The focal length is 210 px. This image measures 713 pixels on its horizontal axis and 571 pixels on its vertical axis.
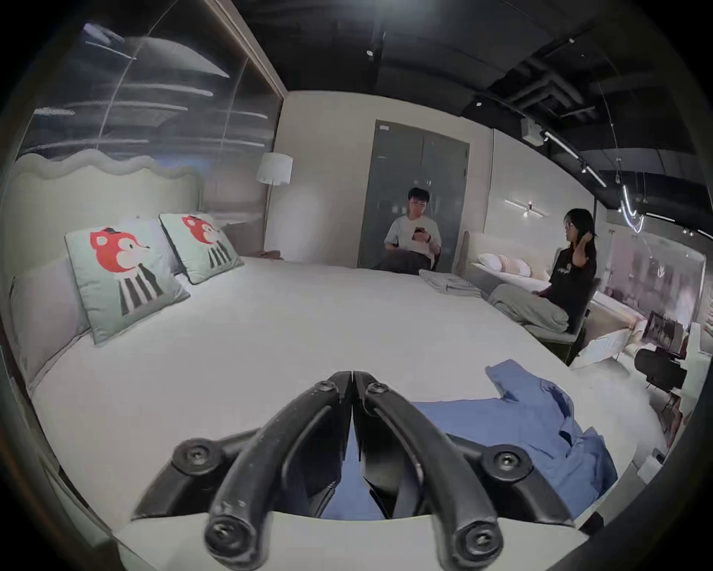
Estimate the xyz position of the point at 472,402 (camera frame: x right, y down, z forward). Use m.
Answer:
(0.245, 0.249, 0.361)

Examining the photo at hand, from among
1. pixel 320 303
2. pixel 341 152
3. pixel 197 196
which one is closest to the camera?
pixel 320 303

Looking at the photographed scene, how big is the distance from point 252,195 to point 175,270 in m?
1.75

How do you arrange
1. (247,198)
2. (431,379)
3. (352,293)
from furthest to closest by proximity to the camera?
(247,198) > (352,293) > (431,379)

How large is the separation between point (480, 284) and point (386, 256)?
1570mm

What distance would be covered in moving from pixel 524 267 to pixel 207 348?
3487 millimetres

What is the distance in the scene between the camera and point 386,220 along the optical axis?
9.235 ft

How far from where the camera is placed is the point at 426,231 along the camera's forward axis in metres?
1.76

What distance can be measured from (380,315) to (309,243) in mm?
2341

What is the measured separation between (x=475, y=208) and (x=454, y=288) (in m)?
2.40

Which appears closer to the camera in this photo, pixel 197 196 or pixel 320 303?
pixel 320 303

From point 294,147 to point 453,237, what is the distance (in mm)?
2655

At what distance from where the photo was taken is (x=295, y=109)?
2272 millimetres

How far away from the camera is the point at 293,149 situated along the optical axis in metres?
2.46

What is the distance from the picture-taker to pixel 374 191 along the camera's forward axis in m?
2.69

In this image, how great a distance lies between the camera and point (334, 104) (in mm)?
2273

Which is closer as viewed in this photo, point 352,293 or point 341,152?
point 352,293

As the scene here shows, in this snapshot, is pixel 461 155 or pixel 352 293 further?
pixel 461 155

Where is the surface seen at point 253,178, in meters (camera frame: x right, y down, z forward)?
(-1.236, -1.276, 2.114)

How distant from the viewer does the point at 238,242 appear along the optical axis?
2061 mm

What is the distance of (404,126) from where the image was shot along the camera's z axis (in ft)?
7.86

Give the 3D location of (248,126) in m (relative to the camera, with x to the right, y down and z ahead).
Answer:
(-1.187, -1.737, 1.684)

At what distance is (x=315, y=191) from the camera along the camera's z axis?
2.65 metres
